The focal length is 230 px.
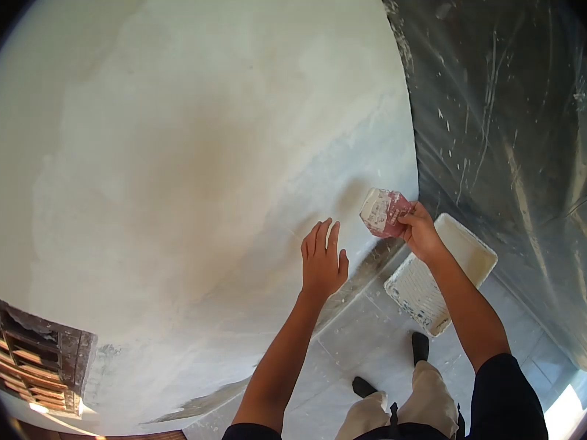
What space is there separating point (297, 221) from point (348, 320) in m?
0.96

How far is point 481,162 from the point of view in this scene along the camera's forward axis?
1.344 feet

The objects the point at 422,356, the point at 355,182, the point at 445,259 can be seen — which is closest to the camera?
the point at 445,259

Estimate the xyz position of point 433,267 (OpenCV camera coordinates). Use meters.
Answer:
(0.257, 0.086, 0.348)

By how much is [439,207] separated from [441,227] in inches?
5.22

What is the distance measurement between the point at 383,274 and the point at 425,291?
0.56 metres

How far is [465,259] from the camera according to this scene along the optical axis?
64.7 cm

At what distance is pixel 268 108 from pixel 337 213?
0.34 m

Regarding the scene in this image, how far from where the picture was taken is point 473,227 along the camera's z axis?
651mm

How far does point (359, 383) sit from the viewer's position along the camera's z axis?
0.98 m

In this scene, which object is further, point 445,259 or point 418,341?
point 418,341

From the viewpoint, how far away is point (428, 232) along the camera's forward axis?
0.35 metres

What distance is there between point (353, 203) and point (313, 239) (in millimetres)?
202

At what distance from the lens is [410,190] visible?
2.491ft

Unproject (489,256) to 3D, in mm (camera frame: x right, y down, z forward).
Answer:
(707, 126, 576)

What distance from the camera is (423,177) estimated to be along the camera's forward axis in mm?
723

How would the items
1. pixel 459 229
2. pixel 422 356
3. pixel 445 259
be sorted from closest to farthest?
pixel 445 259 → pixel 459 229 → pixel 422 356

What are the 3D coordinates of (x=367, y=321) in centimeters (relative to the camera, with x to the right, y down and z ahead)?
(41.4, 57.6, 113.3)

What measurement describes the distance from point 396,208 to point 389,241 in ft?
2.06

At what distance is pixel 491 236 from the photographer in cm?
59.3

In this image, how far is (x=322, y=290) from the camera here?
16.16 inches

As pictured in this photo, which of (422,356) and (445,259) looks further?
(422,356)
